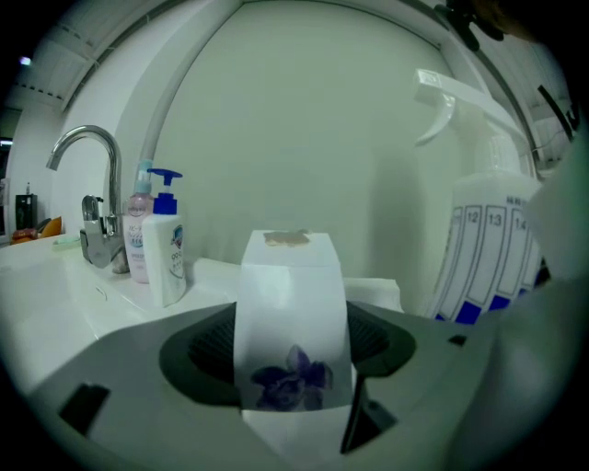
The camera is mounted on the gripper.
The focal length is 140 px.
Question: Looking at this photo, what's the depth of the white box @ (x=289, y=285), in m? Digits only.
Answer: 0.079

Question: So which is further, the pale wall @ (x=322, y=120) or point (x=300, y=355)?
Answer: pale wall @ (x=322, y=120)

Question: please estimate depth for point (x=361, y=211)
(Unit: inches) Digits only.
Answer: 15.8

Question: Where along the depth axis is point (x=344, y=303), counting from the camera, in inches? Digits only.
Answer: 3.0

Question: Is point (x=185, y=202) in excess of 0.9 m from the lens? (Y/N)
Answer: N

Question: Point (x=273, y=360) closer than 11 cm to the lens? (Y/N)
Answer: Y

